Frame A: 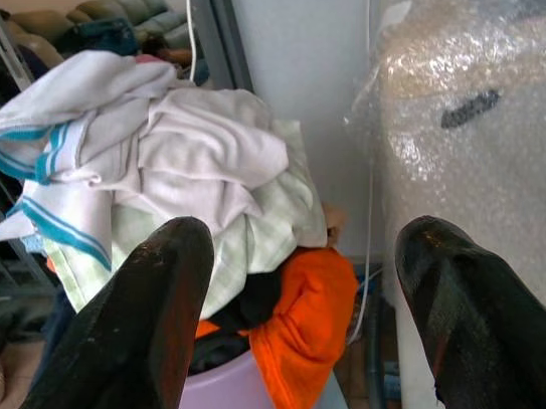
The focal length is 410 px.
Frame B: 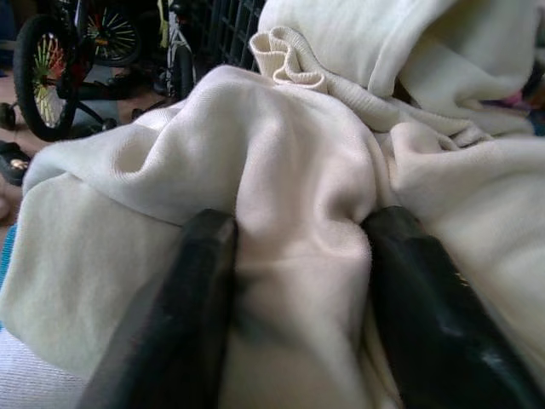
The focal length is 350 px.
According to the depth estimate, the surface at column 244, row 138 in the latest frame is 3.7 inches from the camera.
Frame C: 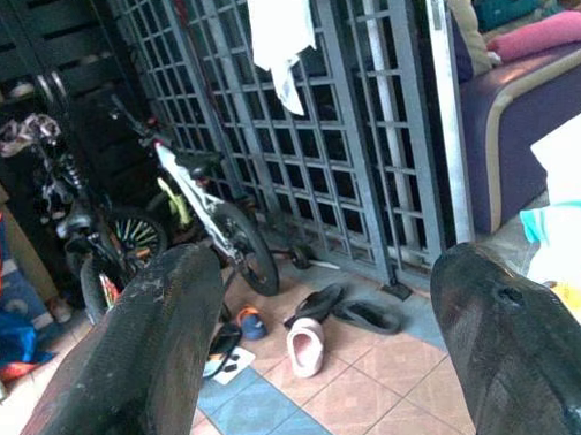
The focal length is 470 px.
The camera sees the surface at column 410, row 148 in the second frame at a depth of 4.0 inches.
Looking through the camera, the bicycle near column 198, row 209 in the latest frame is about 69.8 inches away.
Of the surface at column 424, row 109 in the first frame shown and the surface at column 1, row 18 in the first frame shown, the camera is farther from the surface at column 1, row 18 in the first frame shown.
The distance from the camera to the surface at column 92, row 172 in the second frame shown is 3.4 inches.
